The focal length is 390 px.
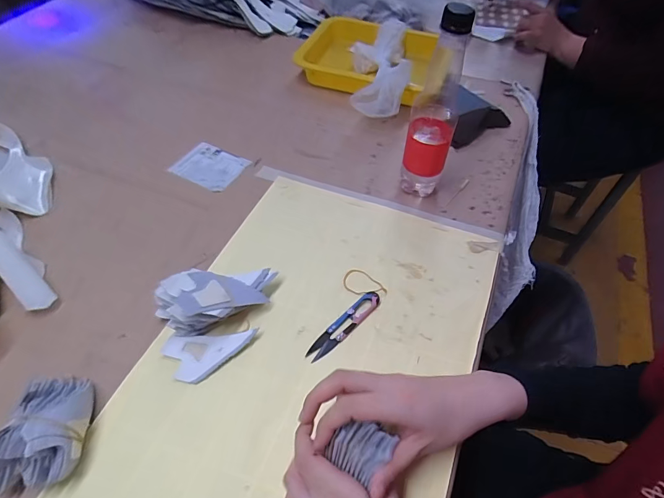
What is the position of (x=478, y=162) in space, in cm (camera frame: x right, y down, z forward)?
(22.2, -12.8, 56.9)

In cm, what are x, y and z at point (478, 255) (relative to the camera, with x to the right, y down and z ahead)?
(18.3, 0.8, 46.2)

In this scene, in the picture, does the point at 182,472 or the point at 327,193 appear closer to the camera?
the point at 182,472

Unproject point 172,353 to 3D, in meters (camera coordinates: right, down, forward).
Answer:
(-0.154, 0.105, 0.396)

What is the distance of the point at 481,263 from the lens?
0.454 metres

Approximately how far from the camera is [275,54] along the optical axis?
2.521ft

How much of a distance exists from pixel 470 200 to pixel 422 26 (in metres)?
0.497

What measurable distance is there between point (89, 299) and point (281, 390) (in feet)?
0.769

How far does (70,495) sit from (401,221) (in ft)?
1.386

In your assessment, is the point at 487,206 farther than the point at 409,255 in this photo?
Yes

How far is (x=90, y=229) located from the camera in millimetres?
492

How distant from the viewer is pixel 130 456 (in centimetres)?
34.2

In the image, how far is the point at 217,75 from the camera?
0.704m

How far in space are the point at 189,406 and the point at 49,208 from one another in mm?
326

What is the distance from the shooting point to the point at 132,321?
423 millimetres

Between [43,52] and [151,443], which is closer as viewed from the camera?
[151,443]

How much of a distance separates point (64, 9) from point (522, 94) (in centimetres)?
86.0

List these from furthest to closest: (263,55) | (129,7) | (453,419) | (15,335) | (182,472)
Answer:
(129,7)
(263,55)
(15,335)
(182,472)
(453,419)

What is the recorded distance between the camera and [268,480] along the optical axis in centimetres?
32.4

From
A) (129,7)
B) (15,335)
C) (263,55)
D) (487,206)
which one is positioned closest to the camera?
(15,335)

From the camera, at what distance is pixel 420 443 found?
0.946 feet

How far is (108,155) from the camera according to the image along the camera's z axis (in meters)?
0.582

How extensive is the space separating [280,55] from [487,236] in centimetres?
53.0
